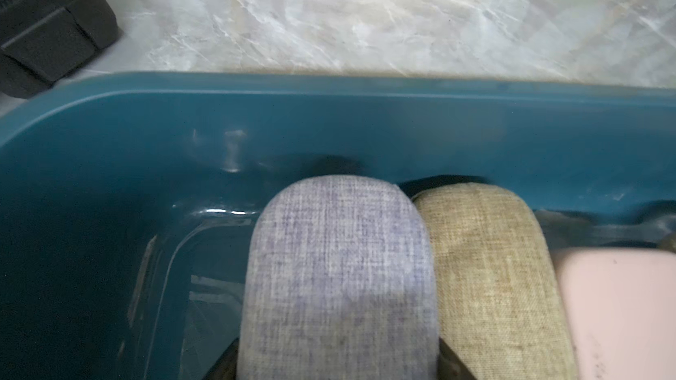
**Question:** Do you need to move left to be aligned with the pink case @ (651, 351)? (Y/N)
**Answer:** N

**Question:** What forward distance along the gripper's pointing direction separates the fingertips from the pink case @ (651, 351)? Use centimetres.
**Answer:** 0.8

